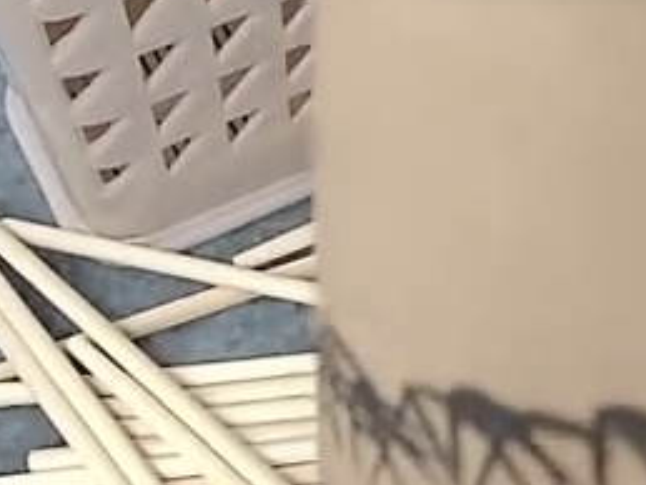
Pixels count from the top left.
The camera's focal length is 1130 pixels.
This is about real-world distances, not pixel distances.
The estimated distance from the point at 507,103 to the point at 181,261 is 22 cm.
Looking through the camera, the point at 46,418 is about 27 cm away.
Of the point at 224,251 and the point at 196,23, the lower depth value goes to the point at 196,23.
